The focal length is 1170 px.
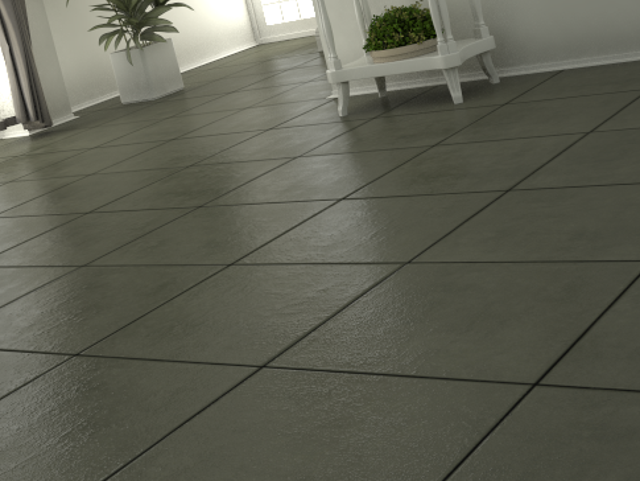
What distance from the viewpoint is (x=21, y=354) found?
2.94 m

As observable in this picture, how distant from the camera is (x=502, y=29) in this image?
5.25m

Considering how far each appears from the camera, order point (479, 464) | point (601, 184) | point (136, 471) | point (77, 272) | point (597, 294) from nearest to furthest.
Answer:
point (479, 464) → point (136, 471) → point (597, 294) → point (601, 184) → point (77, 272)

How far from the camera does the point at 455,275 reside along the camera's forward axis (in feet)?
9.16

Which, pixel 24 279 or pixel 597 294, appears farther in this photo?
pixel 24 279

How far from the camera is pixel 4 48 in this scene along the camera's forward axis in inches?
271

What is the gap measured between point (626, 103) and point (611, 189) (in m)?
1.09

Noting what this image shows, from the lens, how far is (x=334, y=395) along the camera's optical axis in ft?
7.46

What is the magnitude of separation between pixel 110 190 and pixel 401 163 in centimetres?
137

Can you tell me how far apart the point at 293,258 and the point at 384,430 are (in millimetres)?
1194

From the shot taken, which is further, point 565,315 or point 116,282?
point 116,282

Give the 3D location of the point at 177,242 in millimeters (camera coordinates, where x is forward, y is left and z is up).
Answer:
(3702, 451, -7)

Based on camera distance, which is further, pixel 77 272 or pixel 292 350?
pixel 77 272

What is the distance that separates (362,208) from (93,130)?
3578mm

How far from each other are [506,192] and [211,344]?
3.64 ft

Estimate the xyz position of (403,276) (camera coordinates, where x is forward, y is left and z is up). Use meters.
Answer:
(2.87, -0.20, -0.08)

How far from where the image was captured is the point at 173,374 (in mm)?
2571

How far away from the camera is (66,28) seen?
26.1 ft

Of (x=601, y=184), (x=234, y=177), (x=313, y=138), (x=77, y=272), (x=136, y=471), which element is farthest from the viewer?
(x=313, y=138)

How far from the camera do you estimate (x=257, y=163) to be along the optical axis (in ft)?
15.3

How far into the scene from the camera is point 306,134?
5.04m

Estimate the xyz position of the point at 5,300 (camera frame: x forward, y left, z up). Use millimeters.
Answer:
(3483, 941, -182)

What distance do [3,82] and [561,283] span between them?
5.26 m
